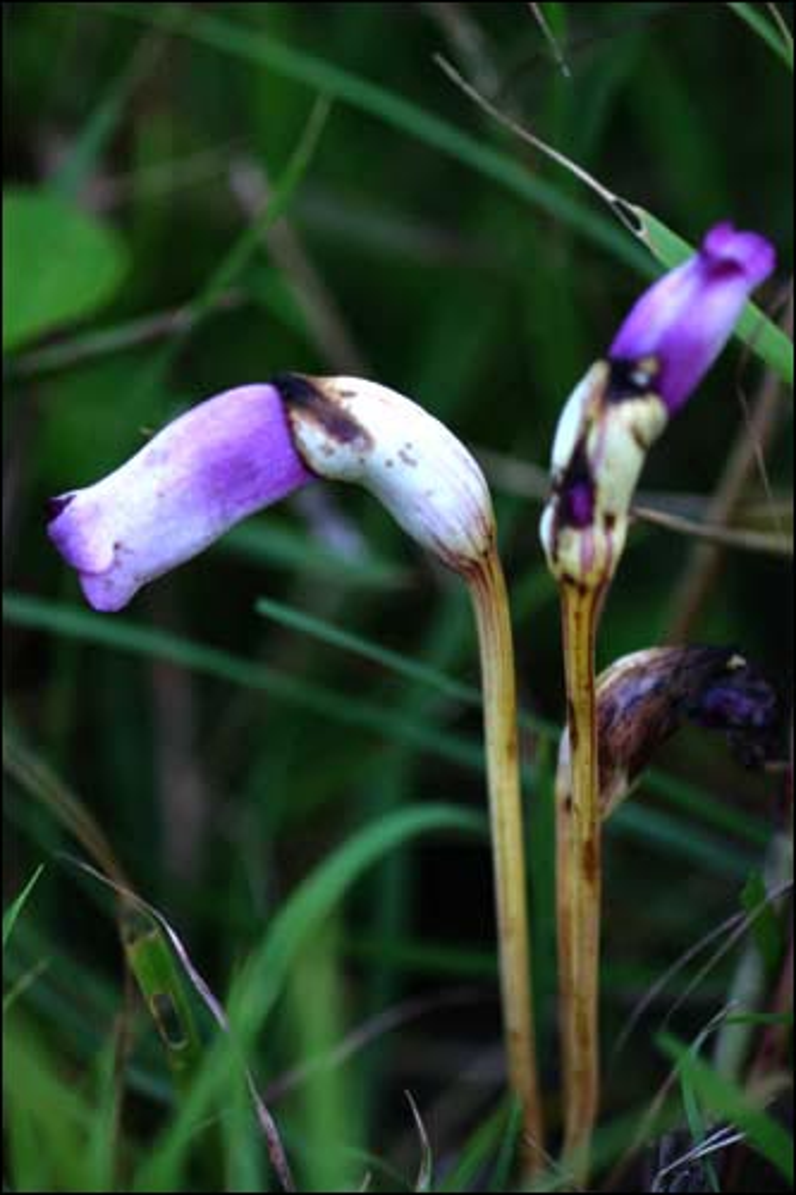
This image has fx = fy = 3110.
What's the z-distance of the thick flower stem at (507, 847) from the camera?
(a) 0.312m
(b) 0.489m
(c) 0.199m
a
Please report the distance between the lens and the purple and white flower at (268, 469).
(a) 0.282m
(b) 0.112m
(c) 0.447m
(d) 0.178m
a
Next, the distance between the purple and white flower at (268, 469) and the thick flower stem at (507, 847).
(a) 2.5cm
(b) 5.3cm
b
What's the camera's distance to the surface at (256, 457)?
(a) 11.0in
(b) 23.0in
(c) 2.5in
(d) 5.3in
a
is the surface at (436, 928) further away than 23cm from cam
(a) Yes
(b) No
a
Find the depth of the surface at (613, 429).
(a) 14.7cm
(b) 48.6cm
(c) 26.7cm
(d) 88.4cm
c
